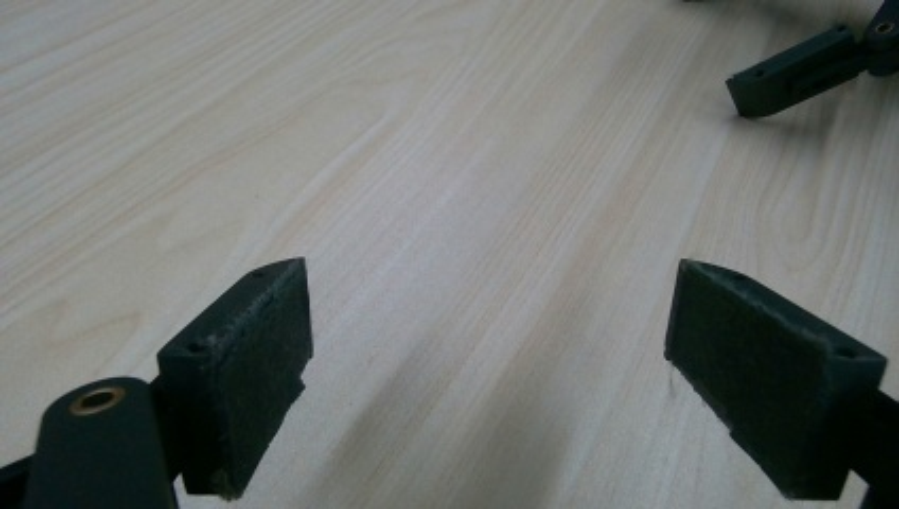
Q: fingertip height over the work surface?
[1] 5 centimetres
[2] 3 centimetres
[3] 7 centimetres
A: 2
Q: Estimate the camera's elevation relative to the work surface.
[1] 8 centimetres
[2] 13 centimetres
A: 2
